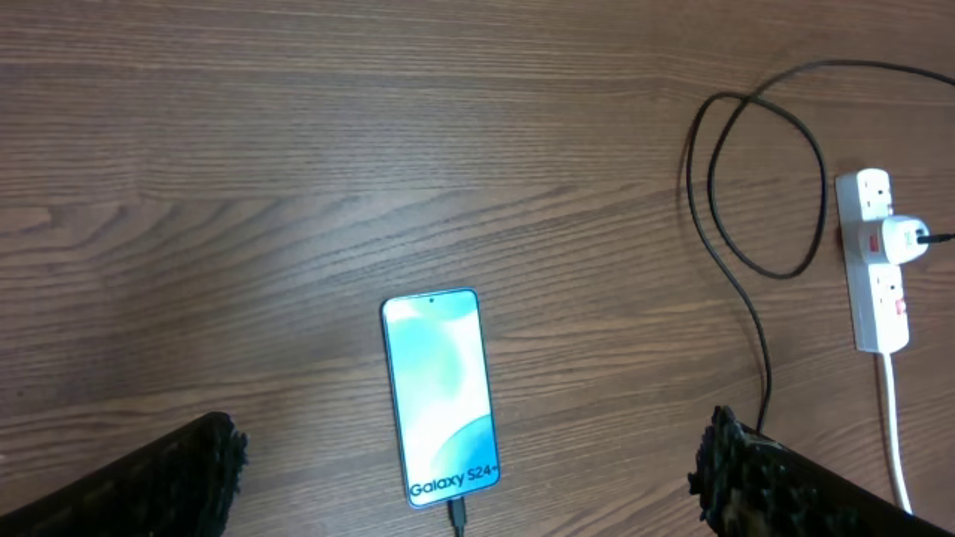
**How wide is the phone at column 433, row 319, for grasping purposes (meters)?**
0.074 m

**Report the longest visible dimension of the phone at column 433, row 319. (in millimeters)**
155 mm

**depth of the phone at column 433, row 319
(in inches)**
14.5 in

